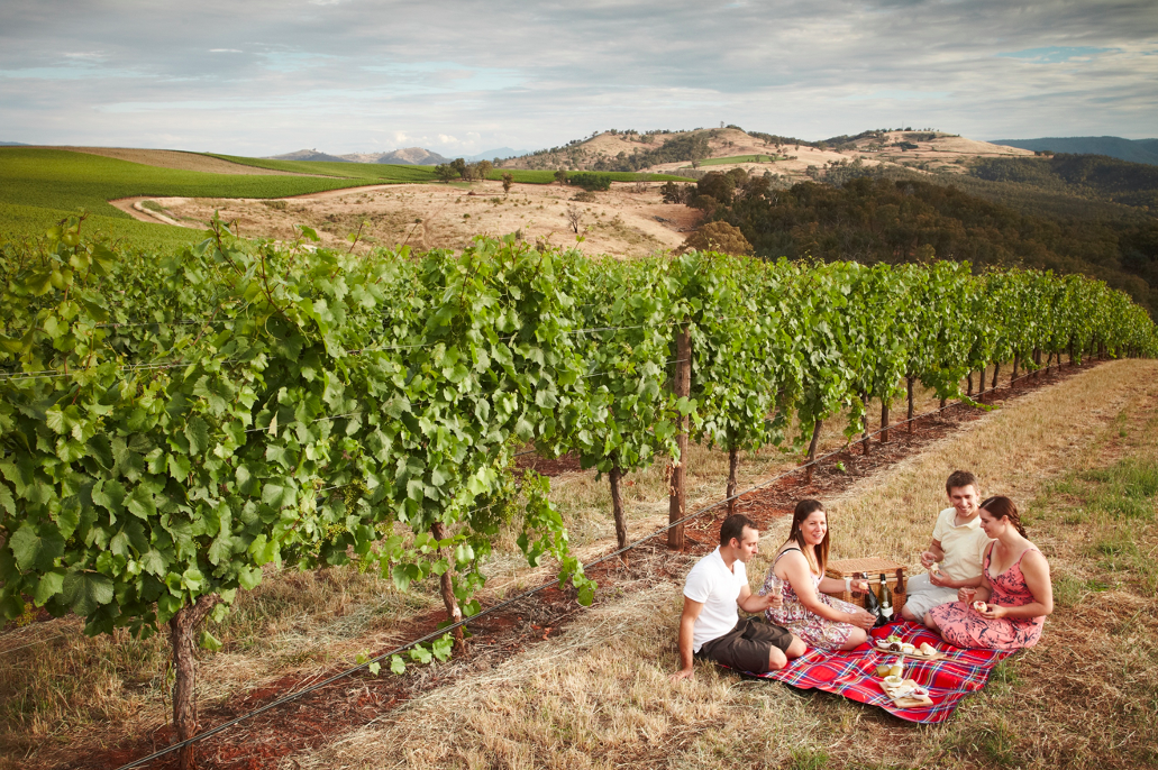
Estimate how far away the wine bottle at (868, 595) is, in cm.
428.5
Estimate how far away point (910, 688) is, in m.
3.496
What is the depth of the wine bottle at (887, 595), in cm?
429.3
